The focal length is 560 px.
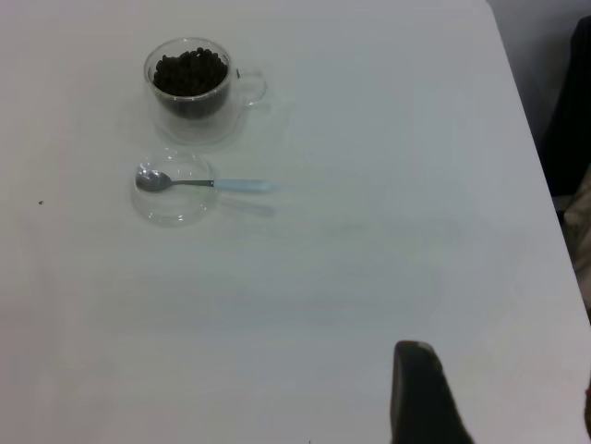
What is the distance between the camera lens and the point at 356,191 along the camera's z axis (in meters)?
0.568

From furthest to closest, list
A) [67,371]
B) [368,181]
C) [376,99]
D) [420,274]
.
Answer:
[376,99]
[368,181]
[420,274]
[67,371]

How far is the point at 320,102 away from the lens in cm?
63.4

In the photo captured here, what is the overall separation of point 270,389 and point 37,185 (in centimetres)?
31.3

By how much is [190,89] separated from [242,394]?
0.296m

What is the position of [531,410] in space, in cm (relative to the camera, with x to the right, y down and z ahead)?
(19.3, 14.7, 45.4)

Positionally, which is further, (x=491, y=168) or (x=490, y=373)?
(x=491, y=168)

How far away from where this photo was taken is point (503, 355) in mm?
479

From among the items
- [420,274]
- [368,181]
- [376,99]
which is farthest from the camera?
[376,99]

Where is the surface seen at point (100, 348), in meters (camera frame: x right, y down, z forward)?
(-0.161, 0.103, 0.479)

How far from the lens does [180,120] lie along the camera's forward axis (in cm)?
57.9

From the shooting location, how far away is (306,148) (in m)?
0.598

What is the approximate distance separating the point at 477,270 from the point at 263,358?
0.214 meters

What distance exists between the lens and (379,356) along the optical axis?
1.565 feet

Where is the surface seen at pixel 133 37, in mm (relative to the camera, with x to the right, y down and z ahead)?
(-191, -230, 687)

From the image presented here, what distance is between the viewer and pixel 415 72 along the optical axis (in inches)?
25.98

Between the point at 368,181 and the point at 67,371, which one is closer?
the point at 67,371

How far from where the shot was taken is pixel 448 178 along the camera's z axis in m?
0.579

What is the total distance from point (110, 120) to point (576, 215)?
0.614 metres

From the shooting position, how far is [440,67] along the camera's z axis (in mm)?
664

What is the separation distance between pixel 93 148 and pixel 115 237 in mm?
116

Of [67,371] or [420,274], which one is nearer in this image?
[67,371]

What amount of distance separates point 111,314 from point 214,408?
0.126 metres
